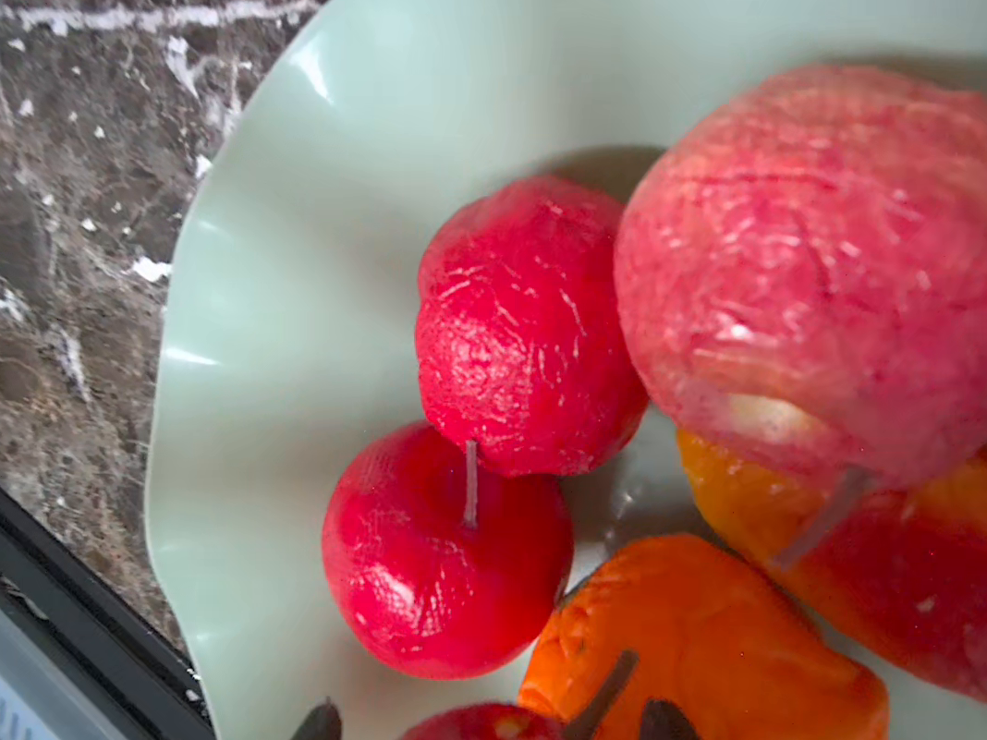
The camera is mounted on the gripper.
Relative to my fingers, the red apple at (846, 268) is on my right.
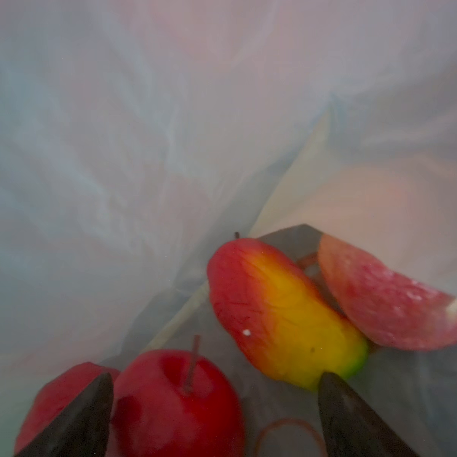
Relative to my fingers, the red fruit at (166, 422) is on my left.
